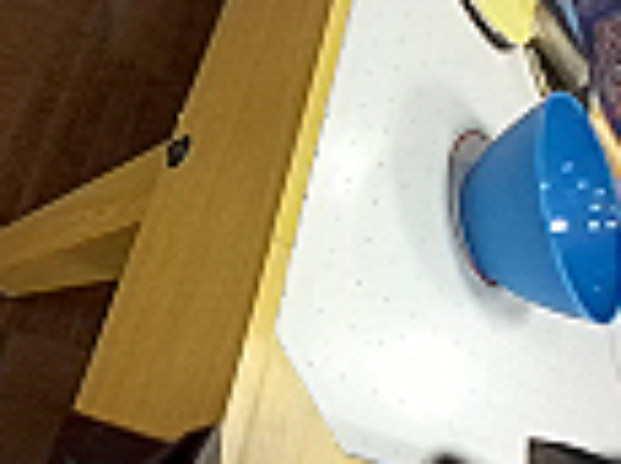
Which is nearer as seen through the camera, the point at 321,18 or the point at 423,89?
the point at 321,18

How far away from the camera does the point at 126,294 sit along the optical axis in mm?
277

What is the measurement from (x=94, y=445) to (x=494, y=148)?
30.4cm

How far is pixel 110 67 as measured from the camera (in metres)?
1.032

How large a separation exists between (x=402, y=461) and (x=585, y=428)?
0.999ft

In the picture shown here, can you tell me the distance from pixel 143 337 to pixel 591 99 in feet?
1.988

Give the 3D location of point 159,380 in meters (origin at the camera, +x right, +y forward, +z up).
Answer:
(-0.067, 0.213, -0.066)

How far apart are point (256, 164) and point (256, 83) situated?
0.225 feet

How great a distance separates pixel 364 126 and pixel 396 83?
55 mm

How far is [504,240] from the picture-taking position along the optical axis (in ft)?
1.048

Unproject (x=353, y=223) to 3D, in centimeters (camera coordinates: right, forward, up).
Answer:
(2.3, 27.1, 0.4)

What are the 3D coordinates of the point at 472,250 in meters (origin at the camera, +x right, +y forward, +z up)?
(0.114, 0.354, -0.014)

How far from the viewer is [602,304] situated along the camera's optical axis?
1.199ft

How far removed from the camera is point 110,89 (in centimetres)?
102.3

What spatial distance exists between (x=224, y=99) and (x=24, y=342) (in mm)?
740

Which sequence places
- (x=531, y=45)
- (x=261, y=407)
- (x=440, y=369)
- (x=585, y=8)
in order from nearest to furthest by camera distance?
(x=261, y=407), (x=440, y=369), (x=531, y=45), (x=585, y=8)

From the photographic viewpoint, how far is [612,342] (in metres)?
0.579

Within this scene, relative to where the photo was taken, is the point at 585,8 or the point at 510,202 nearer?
the point at 510,202

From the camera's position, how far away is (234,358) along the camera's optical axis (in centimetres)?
18.5

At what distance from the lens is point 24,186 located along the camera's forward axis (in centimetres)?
87.3

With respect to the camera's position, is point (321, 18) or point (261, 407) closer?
point (261, 407)

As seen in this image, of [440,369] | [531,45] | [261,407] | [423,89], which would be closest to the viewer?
[261,407]

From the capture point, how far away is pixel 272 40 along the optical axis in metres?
0.296
